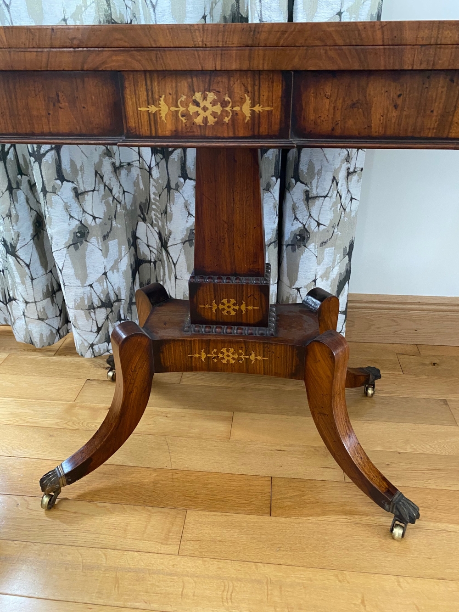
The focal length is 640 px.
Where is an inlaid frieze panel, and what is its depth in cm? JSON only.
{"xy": [207, 104], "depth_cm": 110.0}
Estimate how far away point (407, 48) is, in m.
1.037
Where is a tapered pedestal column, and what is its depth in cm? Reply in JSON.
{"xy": [229, 242], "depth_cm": 140.4}
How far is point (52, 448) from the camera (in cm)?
159.5
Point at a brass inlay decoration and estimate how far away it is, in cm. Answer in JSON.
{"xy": [204, 108], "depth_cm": 110.2}
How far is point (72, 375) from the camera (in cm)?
189.0
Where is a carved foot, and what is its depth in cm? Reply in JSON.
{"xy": [402, 514], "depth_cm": 134.0}
